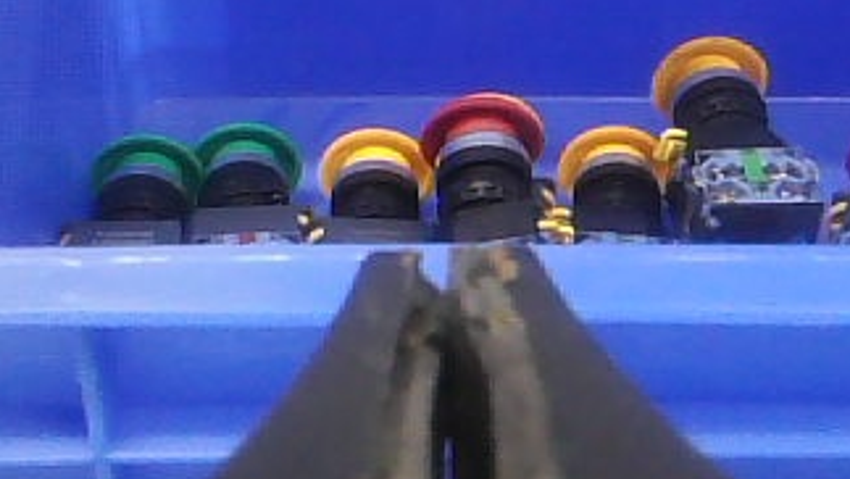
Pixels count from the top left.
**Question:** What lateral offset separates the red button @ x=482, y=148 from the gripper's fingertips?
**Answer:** right: 0.018 m

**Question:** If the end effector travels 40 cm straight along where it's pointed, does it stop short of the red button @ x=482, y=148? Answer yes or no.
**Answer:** no

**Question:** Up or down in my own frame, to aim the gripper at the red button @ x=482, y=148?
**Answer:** down

